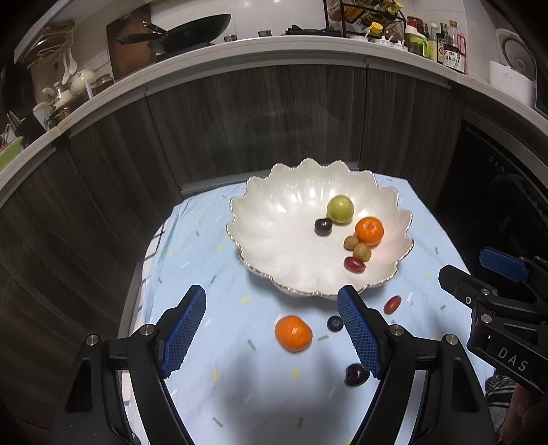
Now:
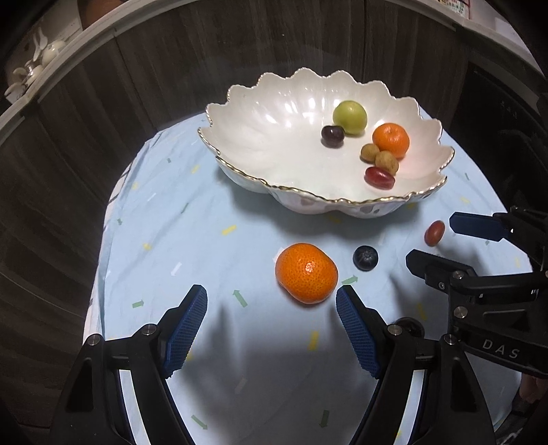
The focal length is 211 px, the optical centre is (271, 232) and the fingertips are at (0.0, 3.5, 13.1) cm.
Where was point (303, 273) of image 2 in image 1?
[290, 334]
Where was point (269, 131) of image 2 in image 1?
[278, 219]
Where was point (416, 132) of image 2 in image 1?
[391, 222]
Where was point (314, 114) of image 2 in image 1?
[314, 203]
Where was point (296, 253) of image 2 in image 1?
[287, 322]
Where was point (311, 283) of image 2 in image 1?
[294, 340]
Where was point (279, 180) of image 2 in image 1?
[282, 266]
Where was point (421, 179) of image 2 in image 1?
[383, 267]
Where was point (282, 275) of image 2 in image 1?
[278, 333]
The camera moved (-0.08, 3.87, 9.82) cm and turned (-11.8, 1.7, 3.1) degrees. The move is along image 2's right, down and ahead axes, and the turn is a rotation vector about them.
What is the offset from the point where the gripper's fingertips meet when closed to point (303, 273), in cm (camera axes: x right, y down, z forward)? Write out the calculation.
Match in image 1: (290, 334)
Lens distortion: too large to triangulate
Estimated depth ~ 13.0 cm
Right of the camera = (x - centre x) * depth / focal length = (303 - 271) * 13.0 / 211 = 2.0 cm
Down from the camera = (y - centre y) * depth / focal length = (273 - 232) * 13.0 / 211 = 2.5 cm
Offset = (right, down, depth) - fingertips = (2.0, 2.5, 13.0) - (0.0, 3.5, 13.1) = (2.0, -1.0, -0.1) cm
Would the fingertips close on that exact spot? maybe
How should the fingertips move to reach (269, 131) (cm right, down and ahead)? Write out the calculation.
Match in image 1: (278, 219)
Lens distortion: too large to triangulate
Estimated depth ~ 26.8 cm
Right of the camera ~ -0.2 cm
Down from the camera ~ -14.1 cm
Offset = (right, down, depth) - fingertips = (-0.2, -14.1, 26.8) - (0.0, 3.5, 13.1) = (-0.2, -17.6, 13.7) cm
Would the fingertips close on that exact spot? no
